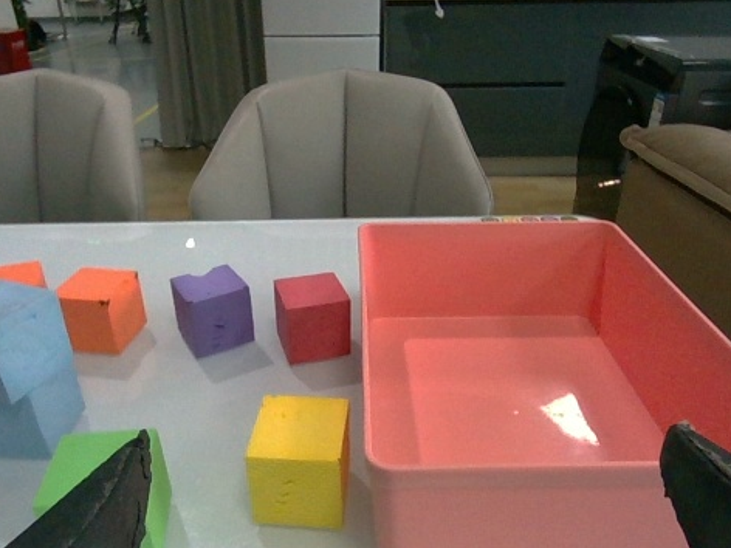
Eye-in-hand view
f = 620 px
### Am I right that pixel [473, 446] is closer to the camera than pixel [375, 140], or not? (yes/no)
yes

### Is it pixel [70, 438] or pixel [118, 265] that's farther from the camera?
pixel [118, 265]

### Pixel [89, 403] — depth? (in centimetres)
approx. 51.2 cm

### In terms of distance to the camera, which is greater: pixel [259, 476] or pixel [310, 175]?
pixel [310, 175]

